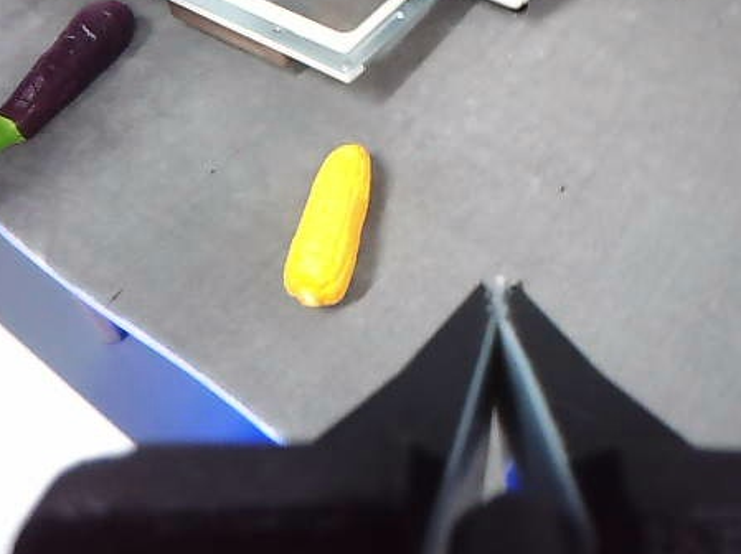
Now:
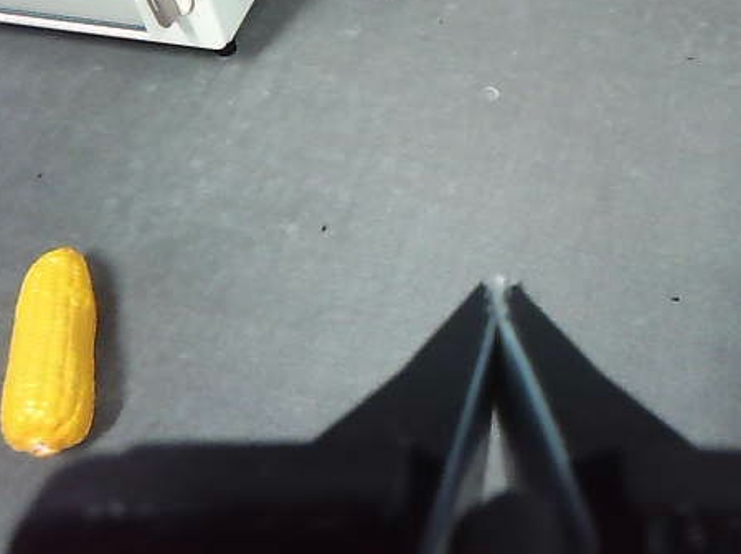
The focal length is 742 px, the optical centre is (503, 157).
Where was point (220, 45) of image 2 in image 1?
[516, 4]
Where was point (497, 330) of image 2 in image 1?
on the gripper
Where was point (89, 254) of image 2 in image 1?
[374, 156]
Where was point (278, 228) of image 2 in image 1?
[524, 177]
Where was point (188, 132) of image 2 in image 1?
[471, 74]
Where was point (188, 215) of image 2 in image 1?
[455, 144]
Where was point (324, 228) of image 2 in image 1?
[562, 189]
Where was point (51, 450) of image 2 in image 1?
[314, 303]
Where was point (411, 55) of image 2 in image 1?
[682, 49]
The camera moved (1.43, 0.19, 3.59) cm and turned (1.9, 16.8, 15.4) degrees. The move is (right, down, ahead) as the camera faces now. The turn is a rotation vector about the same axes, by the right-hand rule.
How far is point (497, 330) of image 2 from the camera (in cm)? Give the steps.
In image 1: it moves with the camera, so can't triangulate
Depth ≈ 10.9 cm
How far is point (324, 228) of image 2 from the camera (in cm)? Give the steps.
In image 1: (562, 189)
Lens distortion: small
With the camera's turn undone = (562, 189) rotated by (-1.9, -16.8, -15.4) degrees = (354, 227)
Disparity in x = 354 - 324 = 30 px
Pixels from centre = 354 - 503 = -149 px
Depth = (focal length × move right - pixels from centre × move ahead) / disparity = (742 × 1.43 - (-149) × 3.59) / 30 = (1061.06 - (-534.91)) / 30 = 1595.97 / 30 = 53.2 cm
